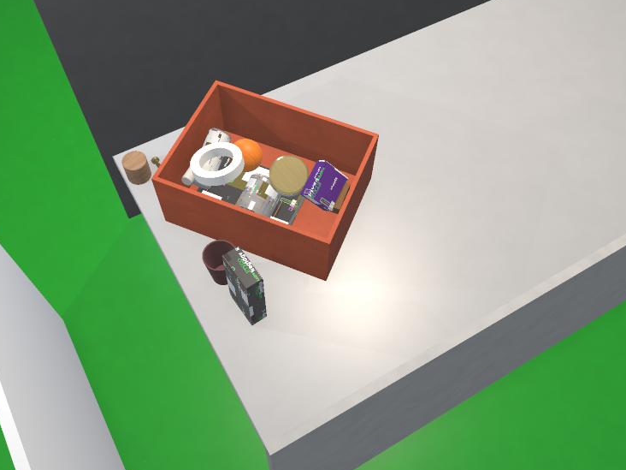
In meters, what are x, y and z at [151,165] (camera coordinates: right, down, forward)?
(-0.393, -0.169, 1.554)

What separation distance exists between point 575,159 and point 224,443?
1.25 metres

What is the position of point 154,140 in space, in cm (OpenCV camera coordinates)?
(-39.6, -23.5, 159.1)

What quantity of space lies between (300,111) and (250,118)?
0.500 ft

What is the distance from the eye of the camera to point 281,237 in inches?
51.95

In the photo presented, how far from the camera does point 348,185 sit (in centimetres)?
150.8

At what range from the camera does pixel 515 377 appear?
2002 mm

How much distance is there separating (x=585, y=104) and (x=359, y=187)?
0.72 m

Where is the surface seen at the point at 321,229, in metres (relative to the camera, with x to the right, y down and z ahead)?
(0.019, -0.014, 1.473)

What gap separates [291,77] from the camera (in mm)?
2107

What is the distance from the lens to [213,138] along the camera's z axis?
1448 mm

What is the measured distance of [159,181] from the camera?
1.33 m

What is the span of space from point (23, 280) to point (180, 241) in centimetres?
54.0

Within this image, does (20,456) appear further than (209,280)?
No

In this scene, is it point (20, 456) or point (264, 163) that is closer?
point (20, 456)

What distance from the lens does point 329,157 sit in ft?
5.01

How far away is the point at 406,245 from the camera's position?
57.52 inches

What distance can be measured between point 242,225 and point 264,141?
31.8cm

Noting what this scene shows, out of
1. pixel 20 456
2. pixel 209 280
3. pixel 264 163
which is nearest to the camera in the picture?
pixel 20 456

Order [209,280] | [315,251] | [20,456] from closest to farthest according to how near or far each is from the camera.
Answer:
[20,456] → [315,251] → [209,280]

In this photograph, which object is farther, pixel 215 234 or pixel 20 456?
pixel 215 234

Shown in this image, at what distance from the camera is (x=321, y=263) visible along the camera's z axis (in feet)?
4.41

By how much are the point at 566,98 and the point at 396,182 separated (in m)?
0.55
